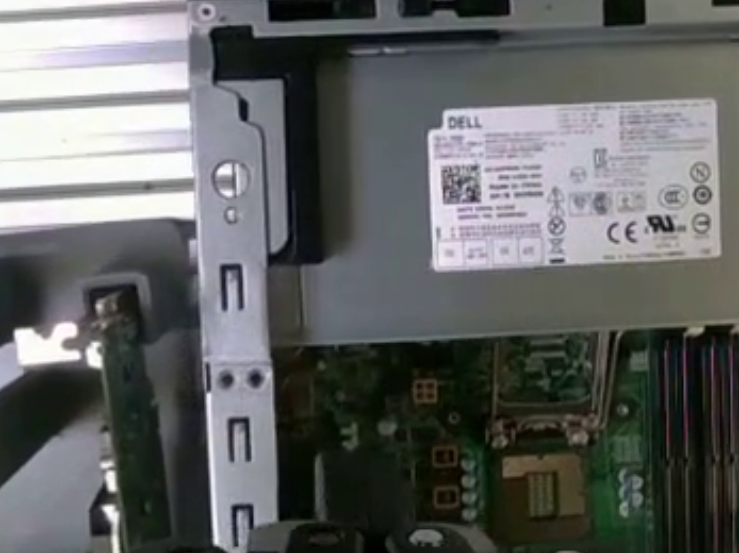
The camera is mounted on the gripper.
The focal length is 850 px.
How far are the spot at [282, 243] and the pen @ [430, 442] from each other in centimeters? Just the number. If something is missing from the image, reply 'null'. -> null
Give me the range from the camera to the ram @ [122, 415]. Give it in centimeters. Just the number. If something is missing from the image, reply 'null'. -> 30.2
